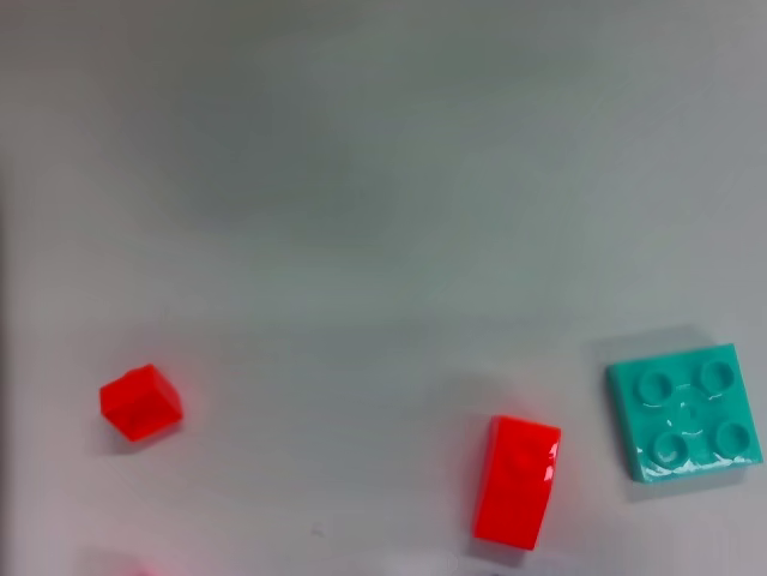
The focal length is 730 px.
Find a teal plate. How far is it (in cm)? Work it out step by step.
Pixel: (686, 411)
Edge pixels: (671, 354), (695, 475)
Span in the image = √((695 - 671)² + (475 - 354)²) = 123 px
True span ≈ 3.1 cm
Depth = focal length × true span / span in the image = 730 × 3.1 / 123 = 18.4 cm
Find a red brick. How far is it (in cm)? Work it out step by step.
Pixel: (517, 481)
Edge pixels: (505, 545), (527, 421)
Span in the image = √((527 - 505)² + (545 - 421)²) = 126 px
True span ≈ 3.3 cm
Depth = focal length × true span / span in the image = 730 × 3.3 / 126 = 19.1 cm
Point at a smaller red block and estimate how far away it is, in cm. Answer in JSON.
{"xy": [139, 401], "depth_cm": 19.2}
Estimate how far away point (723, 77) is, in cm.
21.2
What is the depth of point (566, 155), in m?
0.212
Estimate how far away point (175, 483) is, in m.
0.203
